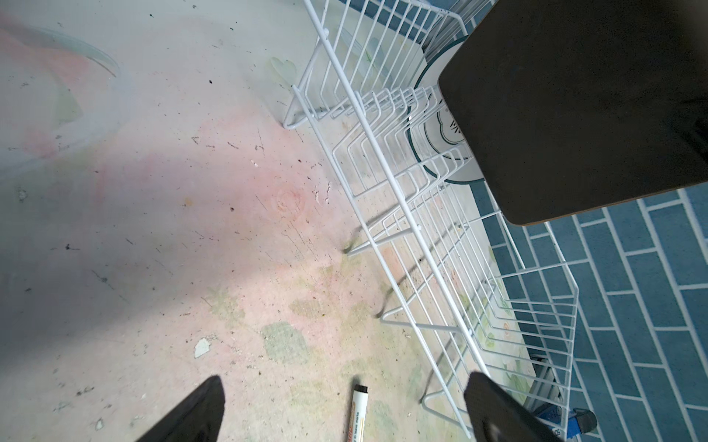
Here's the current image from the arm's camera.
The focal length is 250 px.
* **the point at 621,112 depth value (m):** 0.180
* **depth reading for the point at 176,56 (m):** 0.222
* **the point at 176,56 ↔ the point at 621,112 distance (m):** 0.360
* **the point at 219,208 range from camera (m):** 0.213
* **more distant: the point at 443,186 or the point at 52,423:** point at 443,186
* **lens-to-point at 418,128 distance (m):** 0.389
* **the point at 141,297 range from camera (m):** 0.169
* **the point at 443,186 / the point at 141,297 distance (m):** 0.435
